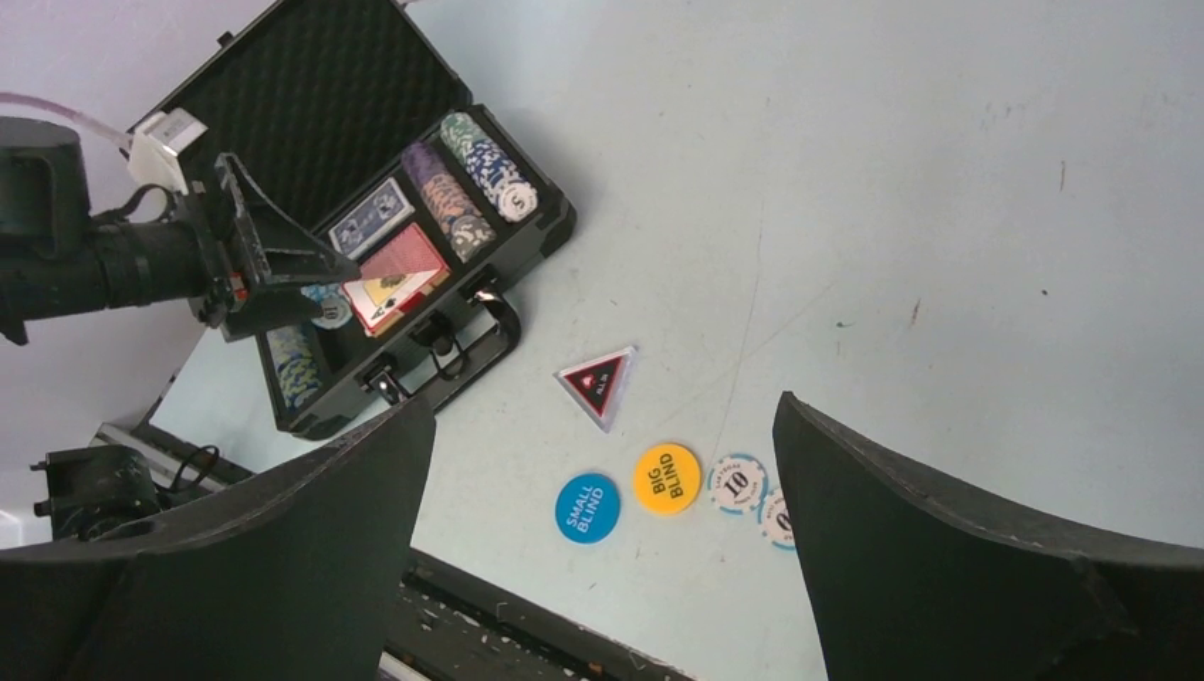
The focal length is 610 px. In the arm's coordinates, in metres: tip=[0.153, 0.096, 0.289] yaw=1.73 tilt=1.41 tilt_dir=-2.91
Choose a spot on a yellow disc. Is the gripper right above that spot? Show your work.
Yellow disc: pixel (666, 481)
Where the gripper would land: (789, 569)
Gap right in the picture ≈ -0.076 m
Gap up in the picture ≈ 0.064 m
Picture right, in the arm's axes = (cos(yaw), sin(yaw)) = (cos(1.73), sin(1.73)) = (-0.159, 0.987)
Picture up, in the arm's axes = (-sin(yaw), cos(yaw)) = (-0.987, -0.159)
Move = gap right · picture right + gap up · picture up = -0.076 · (-0.159, 0.987) + 0.064 · (-0.987, -0.159) = (-0.051, -0.085) m
Goal = tip + move = (0.153, 0.096) + (-0.051, -0.085) = (0.102, 0.011) m
Length of the move = √((-0.051)² + (-0.085)²) = 0.099 m
Lined up (within 0.02 m)? 0.099 ≥ 0.02, so no
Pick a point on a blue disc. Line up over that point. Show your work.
Blue disc: pixel (587, 502)
Where the gripper would land: (789, 569)
Gap right in the picture ≈ -0.137 m
Gap up in the picture ≈ 0.054 m
Picture right, in the arm's axes = (cos(yaw), sin(yaw)) = (cos(1.73), sin(1.73)) = (-0.159, 0.987)
Picture up, in the arm's axes = (-sin(yaw), cos(yaw)) = (-0.987, -0.159)
Move = gap right · picture right + gap up · picture up = -0.137 · (-0.159, 0.987) + 0.054 · (-0.987, -0.159) = (-0.032, -0.144) m
Goal = tip + move = (0.153, 0.096) + (-0.032, -0.144) = (0.121, -0.048) m
Length of the move = √((-0.032)² + (-0.144)²) = 0.148 m
Already lined up (within 0.02 m)? 0.148 ≥ 0.02, so no
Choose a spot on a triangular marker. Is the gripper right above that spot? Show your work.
Triangular marker: pixel (595, 379)
Where the gripper would land: (789, 569)
Gap right in the picture ≈ -0.132 m
Gap up in the picture ≈ 0.154 m
Picture right, in the arm's axes = (cos(yaw), sin(yaw)) = (cos(1.73), sin(1.73)) = (-0.159, 0.987)
Picture up, in the arm's axes = (-sin(yaw), cos(yaw)) = (-0.987, -0.159)
Move = gap right · picture right + gap up · picture up = -0.132 · (-0.159, 0.987) + 0.154 · (-0.987, -0.159) = (-0.131, -0.155) m
Goal = tip + move = (0.153, 0.096) + (-0.131, -0.155) = (0.022, -0.059) m
Length of the move = √((-0.131)² + (-0.155)²) = 0.203 m
Lined up (within 0.02 m)? 0.203 ≥ 0.02, so no
